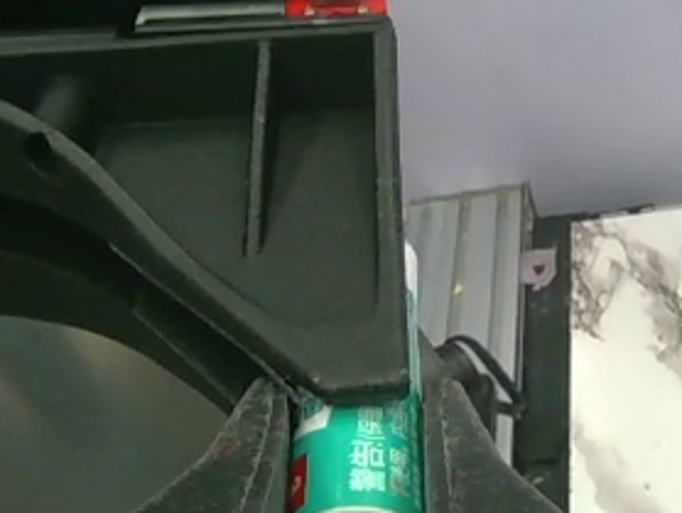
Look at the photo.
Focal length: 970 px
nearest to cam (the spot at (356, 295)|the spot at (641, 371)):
The spot at (356, 295)
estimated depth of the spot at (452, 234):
71.9 centimetres
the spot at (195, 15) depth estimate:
18.6 centimetres
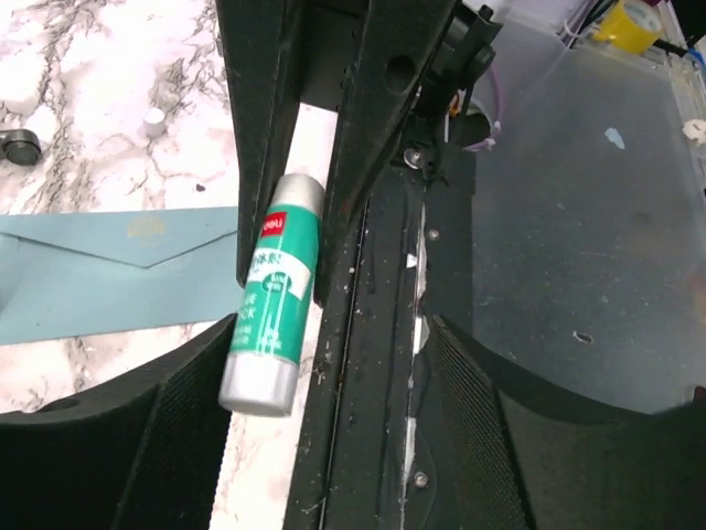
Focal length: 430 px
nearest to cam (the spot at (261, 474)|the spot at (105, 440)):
The spot at (105, 440)
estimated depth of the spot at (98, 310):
34.3 centimetres
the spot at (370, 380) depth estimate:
38.5 centimetres
